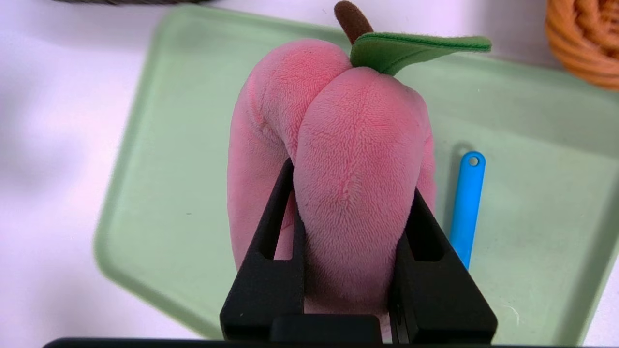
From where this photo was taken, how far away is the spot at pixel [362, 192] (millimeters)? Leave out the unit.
79
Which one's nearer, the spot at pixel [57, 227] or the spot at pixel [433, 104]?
spot at pixel [433, 104]
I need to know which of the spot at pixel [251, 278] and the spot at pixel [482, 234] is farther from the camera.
spot at pixel [482, 234]
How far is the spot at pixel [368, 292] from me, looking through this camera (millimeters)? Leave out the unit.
83
